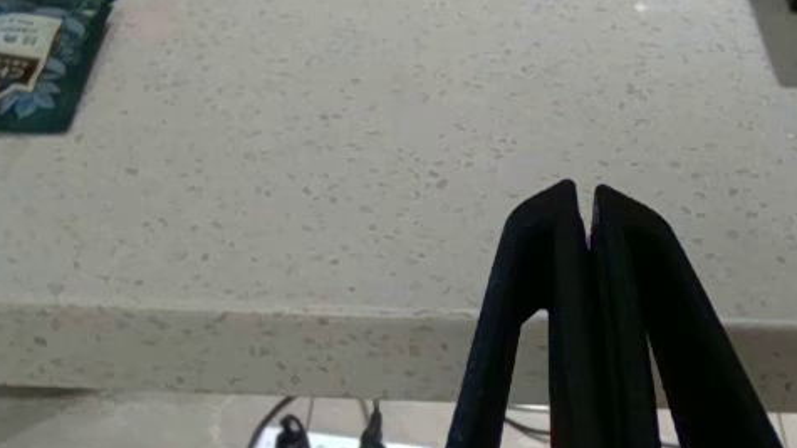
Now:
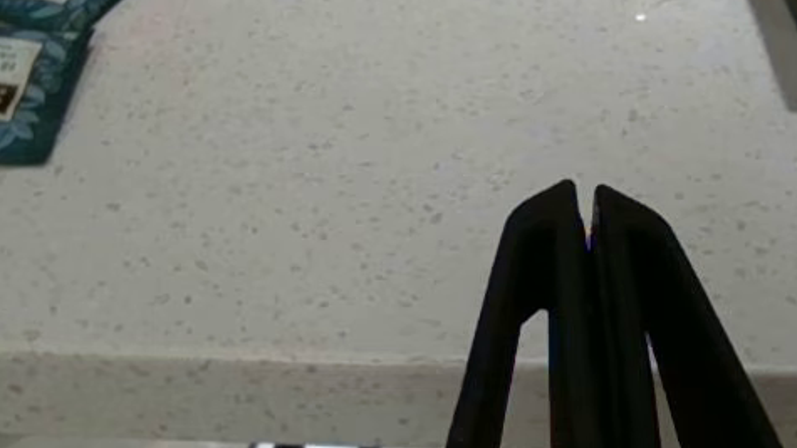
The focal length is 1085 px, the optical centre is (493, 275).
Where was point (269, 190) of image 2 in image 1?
[281, 157]
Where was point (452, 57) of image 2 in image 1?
[456, 35]
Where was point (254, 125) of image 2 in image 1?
[266, 97]
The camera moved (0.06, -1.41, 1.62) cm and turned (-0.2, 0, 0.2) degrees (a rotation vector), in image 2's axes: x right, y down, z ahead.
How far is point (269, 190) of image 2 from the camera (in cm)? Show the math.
In image 1: (281, 157)
Lens distortion: small
Without the rotation = (281, 157) rotated by (0.2, 0, -0.2) degrees = (281, 154)
Disparity in y = 154 − 190 = -36 px
Pixels from centre = 154 − 275 = -121 px
Depth = (focal length × move down − pixels from centre × move ahead) / disparity = (1085 × (-1.41) − (-121) × 1.62) / (-36) = (-1529.85 − (-196.02)) / (-36) = -1333.83 / (-36) = 37.1 cm
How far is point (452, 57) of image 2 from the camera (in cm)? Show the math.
In image 1: (456, 35)
Lens distortion: small
Without the rotation = (456, 35) rotated by (0.2, 0, -0.2) degrees = (455, 31)
Disparity in y = 31 − 57 = -26 px
Pixels from centre = 31 − 275 = -244 px
Depth = (focal length × move down − pixels from centre × move ahead) / disparity = (1085 × (-1.41) − (-244) × 1.62) / (-26) = (-1529.85 − (-395.28)) / (-26) = -1134.57 / (-26) = 43.6 cm
